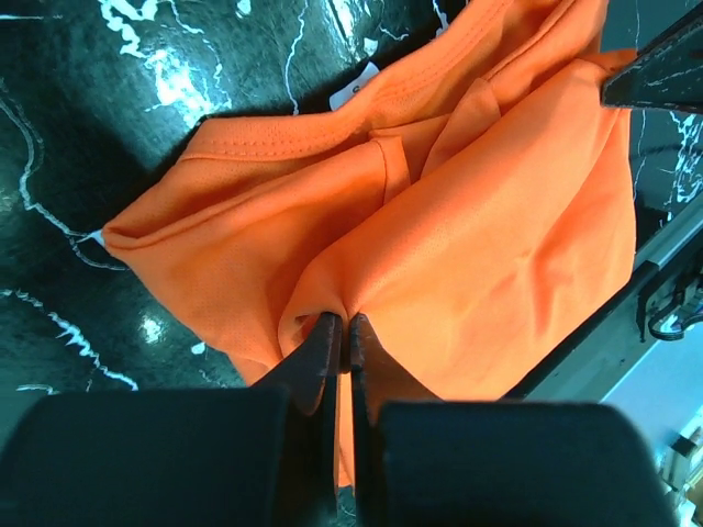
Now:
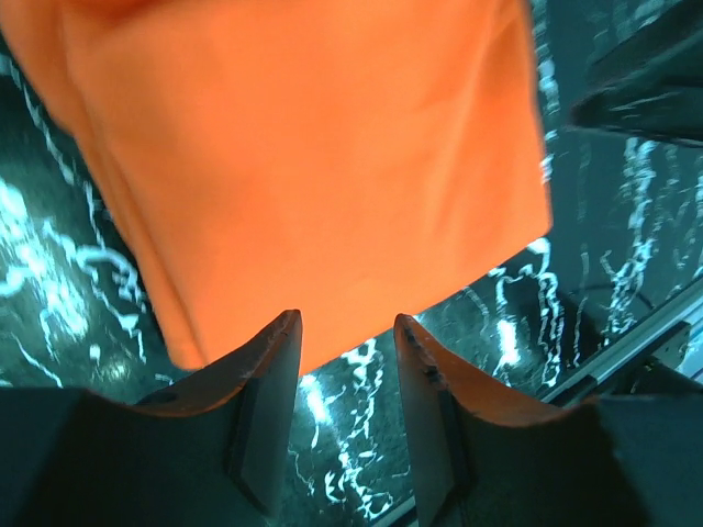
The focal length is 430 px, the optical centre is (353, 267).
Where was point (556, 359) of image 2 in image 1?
hidden
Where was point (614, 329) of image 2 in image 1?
[679, 198]
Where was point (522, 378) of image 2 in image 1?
hidden
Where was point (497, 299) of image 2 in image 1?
hidden
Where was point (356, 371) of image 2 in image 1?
hidden
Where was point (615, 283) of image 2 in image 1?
[682, 136]
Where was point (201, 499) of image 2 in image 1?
on the gripper
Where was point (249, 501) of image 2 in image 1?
on the gripper
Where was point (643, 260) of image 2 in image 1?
out of view
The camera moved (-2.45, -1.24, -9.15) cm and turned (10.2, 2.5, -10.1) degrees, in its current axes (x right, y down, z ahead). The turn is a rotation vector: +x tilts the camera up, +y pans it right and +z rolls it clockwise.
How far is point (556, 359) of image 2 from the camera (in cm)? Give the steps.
In image 1: hidden, so can't triangulate
Depth by eye ≈ 41.9 cm
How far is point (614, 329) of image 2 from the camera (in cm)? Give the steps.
In image 1: (679, 198)
Lens distortion: small
Corrected for the turn = (679, 198) rotated by (-10.2, -2.5, 10.1) degrees = (650, 330)
Parallax in x = 650 - 614 = 36 px
Pixels from centre = 650 - 353 = 297 px
Depth = (focal length · move right - pixels from centre · move ahead) / parallax = (430 · (-2.45) - 297 · (-9.15)) / 36 = (-1053.5 - (-2717.55)) / 36 = 1664.05 / 36 = 46.2 cm
